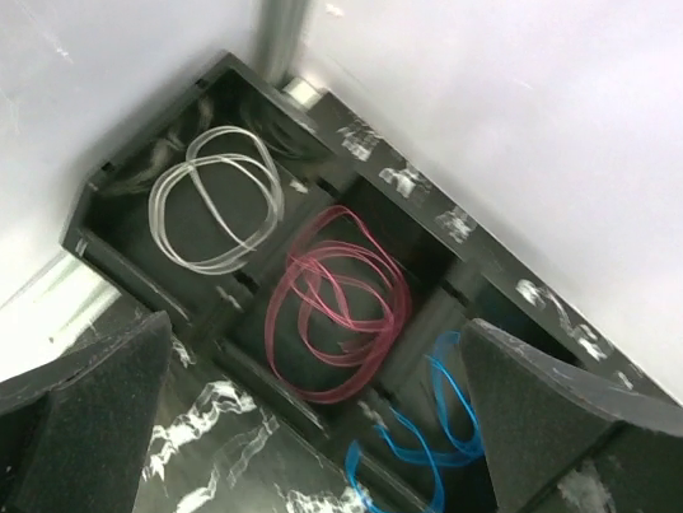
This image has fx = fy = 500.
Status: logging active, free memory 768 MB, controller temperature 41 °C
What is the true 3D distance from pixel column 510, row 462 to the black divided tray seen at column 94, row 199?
about 30.7 centimetres
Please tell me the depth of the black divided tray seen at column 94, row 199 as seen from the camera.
about 32.2 centimetres
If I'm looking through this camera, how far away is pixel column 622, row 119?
about 29.3 centimetres
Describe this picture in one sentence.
A gripper is held over a black divided tray with white, red and blue loops of thin cable-like strands in separate compartments, set on a dark marbled surface beside pale panels.
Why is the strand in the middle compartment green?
The strand in the middle compartment isn't green; it is a pinkish red.
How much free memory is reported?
768 MB
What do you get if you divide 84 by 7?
Dividing 84 by 7 gives 12.
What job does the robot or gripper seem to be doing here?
Sorting coloured strands into compartments
